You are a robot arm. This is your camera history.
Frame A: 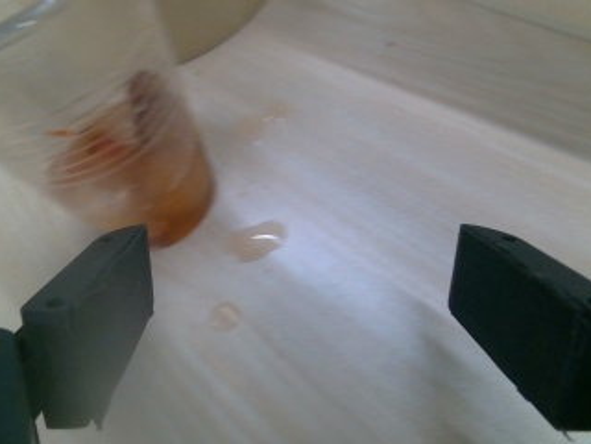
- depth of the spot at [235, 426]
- 11.8 centimeters.
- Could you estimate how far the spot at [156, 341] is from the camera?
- 13.1 centimeters.
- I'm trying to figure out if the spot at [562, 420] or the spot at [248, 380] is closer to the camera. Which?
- The spot at [562, 420].
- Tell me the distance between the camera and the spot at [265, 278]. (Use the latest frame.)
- 13.8 centimeters.
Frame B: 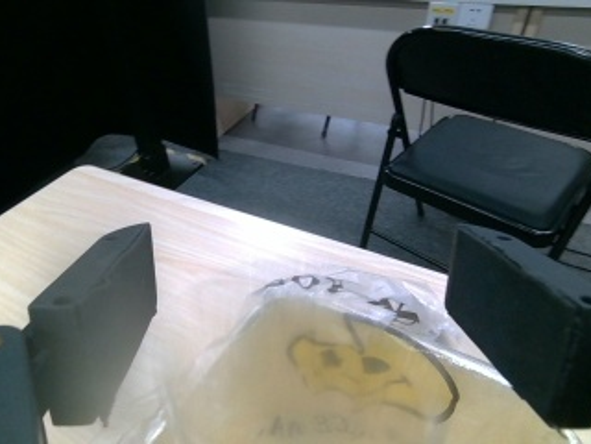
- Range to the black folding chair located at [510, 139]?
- 113.7 centimeters.
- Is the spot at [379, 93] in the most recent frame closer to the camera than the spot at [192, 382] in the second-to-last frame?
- No.
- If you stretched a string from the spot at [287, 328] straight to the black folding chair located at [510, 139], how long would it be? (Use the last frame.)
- 111.7 centimeters.
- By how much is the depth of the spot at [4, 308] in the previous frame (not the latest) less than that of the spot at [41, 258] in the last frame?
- 32.4 centimeters.
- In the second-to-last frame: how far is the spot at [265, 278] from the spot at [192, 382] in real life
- 4.0 centimeters.
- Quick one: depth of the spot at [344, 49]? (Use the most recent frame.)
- 154.2 centimeters.
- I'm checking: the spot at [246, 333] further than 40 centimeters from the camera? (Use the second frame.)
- No.
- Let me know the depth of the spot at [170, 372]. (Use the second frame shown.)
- 35.5 centimeters.
